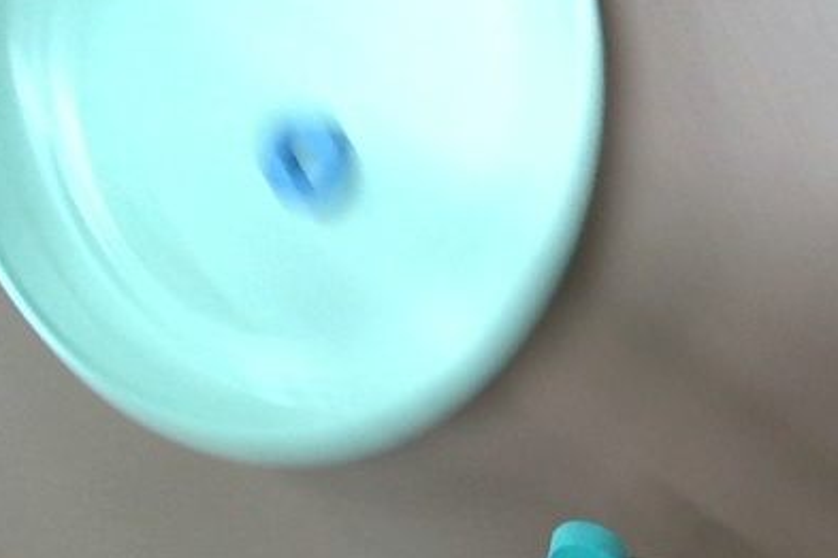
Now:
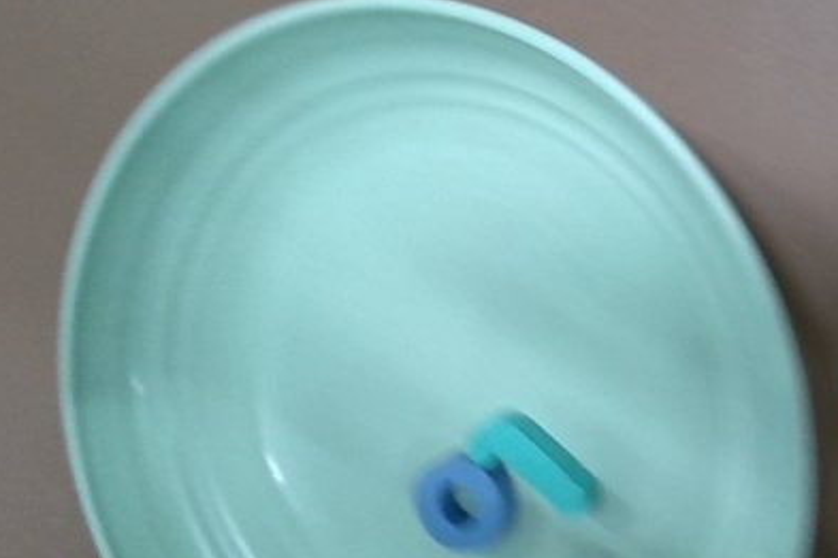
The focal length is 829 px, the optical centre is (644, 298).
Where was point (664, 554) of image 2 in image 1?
[470, 211]
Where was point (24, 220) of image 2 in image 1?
out of view
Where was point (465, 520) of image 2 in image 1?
[300, 174]
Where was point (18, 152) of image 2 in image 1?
out of view
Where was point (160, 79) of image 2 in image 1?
out of view
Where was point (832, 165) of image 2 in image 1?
out of view
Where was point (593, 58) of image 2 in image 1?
out of view
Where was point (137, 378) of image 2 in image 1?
out of view
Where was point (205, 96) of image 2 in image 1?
out of view
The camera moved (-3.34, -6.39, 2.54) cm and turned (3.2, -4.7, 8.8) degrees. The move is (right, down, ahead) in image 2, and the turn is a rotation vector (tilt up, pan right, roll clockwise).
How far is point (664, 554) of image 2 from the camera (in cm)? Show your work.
Same point in image 1: (470, 211)
Lens distortion: small
With the camera's turn undone = (470, 211) rotated by (-3.2, 4.7, -8.8) degrees = (533, 280)
Parallax in y = 280 - 554 = -274 px
Pixels from centre = 280 - 298 = -18 px
Depth = (focal length * move down - pixels from centre * move ahead) / parallax = (829 * (-6.39) - (-18) * 2.54) / (-274) = (-5297.31 - (-45.72)) / (-274) = -5251.59 / (-274) = 19.2 cm
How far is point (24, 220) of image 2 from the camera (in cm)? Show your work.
Same point in image 1: out of view, so can't triangulate
Depth by eye ~ 24.7 cm
